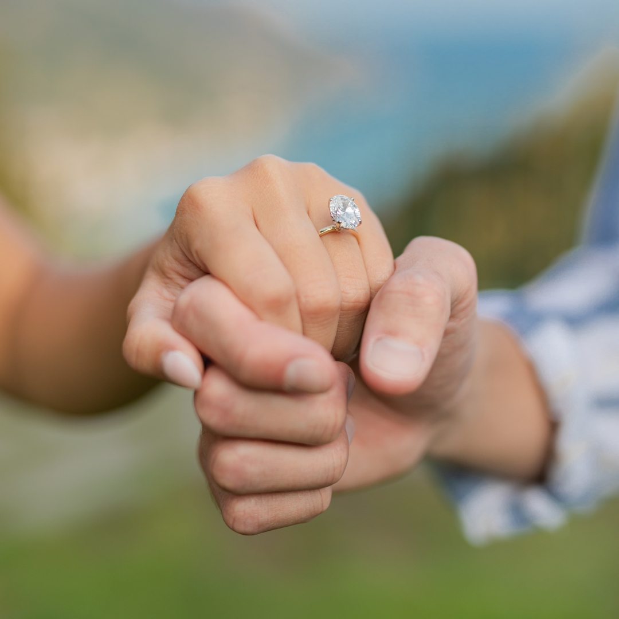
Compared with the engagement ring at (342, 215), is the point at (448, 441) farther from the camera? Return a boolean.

true

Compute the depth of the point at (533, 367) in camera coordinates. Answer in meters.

around 0.421 meters

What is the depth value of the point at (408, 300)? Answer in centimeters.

around 26.5 centimeters

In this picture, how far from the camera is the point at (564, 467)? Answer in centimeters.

around 41.7 centimeters

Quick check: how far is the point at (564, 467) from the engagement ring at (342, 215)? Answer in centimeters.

around 20.5 centimeters

